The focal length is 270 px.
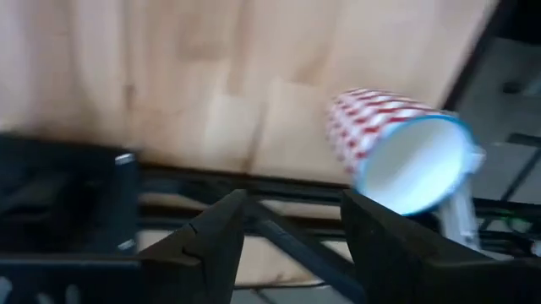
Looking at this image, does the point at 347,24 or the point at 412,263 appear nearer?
the point at 412,263

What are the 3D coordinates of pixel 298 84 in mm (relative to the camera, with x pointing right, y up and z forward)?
(25, 65, 257)

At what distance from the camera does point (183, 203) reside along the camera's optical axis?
29.2 centimetres

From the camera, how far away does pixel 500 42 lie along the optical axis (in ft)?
0.871

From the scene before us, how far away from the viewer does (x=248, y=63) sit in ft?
0.792

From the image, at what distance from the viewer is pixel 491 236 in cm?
38.6

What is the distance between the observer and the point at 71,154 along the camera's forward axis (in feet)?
0.767

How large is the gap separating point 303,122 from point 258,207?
9.7 centimetres

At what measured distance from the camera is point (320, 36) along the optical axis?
23.9cm

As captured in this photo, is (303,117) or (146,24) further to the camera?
(303,117)

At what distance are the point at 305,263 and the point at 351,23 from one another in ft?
0.684

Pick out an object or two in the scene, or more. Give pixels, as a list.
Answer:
- red-checked mug (397, 152)

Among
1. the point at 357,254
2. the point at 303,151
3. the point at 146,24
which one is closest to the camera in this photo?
the point at 357,254

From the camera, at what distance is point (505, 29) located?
0.852 ft

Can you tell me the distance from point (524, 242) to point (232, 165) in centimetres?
43.0

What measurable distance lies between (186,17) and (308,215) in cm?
23.8

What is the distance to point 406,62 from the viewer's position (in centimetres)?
26.2

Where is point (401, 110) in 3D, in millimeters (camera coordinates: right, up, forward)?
(87, 30, 184)
